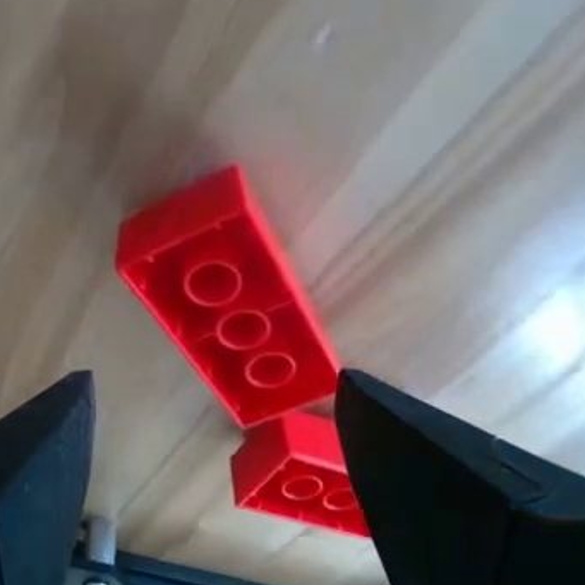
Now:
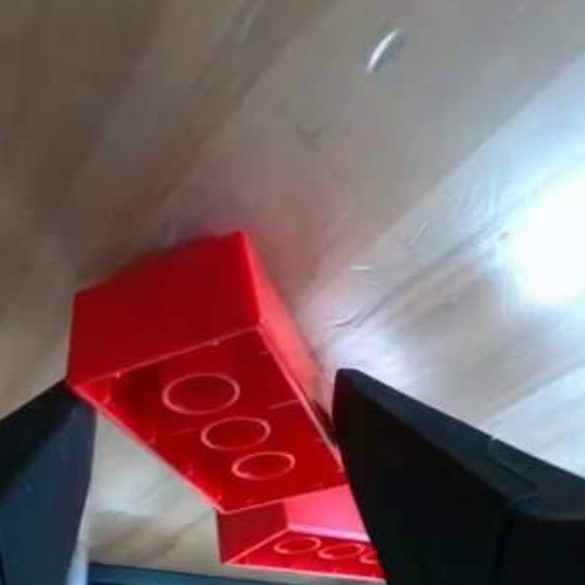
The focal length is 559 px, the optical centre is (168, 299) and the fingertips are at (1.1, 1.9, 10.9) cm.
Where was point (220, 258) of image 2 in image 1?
[222, 183]
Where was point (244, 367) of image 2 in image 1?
[244, 258]
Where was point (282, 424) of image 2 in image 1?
[280, 325]
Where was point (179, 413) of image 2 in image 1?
[198, 304]
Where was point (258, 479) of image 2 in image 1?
[267, 387]
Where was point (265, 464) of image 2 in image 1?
[271, 368]
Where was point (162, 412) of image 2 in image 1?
[184, 304]
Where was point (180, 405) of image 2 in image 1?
[198, 296]
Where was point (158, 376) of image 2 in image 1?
[180, 265]
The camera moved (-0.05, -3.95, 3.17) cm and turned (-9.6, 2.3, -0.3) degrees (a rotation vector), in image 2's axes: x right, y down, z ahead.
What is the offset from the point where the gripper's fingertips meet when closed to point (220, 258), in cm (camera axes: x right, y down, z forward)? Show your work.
Match in image 1: (222, 183)
Lens distortion: small
Corrected for the turn = (222, 183) rotated by (9.6, -2.3, 0.3) degrees = (202, 82)
Parallax in y = 82 - 258 = -176 px
Pixels from centre = 82 - 299 = -217 px
Depth = (focal length * move down - pixels from centre * move ahead) / parallax = (559 * (-3.95) - (-217) * 3.17) / (-176) = (-2208.05 - (-687.89)) / (-176) = -1520.16 / (-176) = 8.6 cm
Right of the camera = (x - centre x) * depth / focal length = (220 - 168) * 8.6 / 559 = 0.8 cm
Down from the camera = (y - centre y) * depth / focal length = (258 - 299) * 8.6 / 559 = -0.6 cm
Offset = (right, down, depth) - fingertips = (0.8, -0.6, 8.6) - (1.1, 1.9, 10.9) = (-0.3, -2.5, -2.3) cm
If I closed now, would that point be between the fingertips? no
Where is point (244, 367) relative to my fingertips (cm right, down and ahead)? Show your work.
Match in image 1: (244, 258)
Lens distortion: small
Corrected for the turn = (244, 258) rotated by (9.6, -2.3, 0.3) degrees = (223, 163)
Parallax in y = 163 - 367 = -204 px
Pixels from centre = 163 - 299 = -136 px
Depth = (focal length * move down - pixels from centre * move ahead) / parallax = (559 * (-3.95) - (-136) * 3.17) / (-204) = (-2208.05 - (-431.12)) / (-204) = -1776.93 / (-204) = 8.7 cm
Right of the camera = (x - centre x) * depth / focal length = (244 - 168) * 8.7 / 559 = 1.2 cm
Down from the camera = (y - centre y) * depth / focal length = (367 - 299) * 8.7 / 559 = 1.1 cm
Offset = (right, down, depth) - fingertips = (1.2, 1.1, 8.7) - (1.1, 1.9, 10.9) = (0.1, -0.8, -2.2) cm
If I closed now, would that point be between the fingertips? maybe
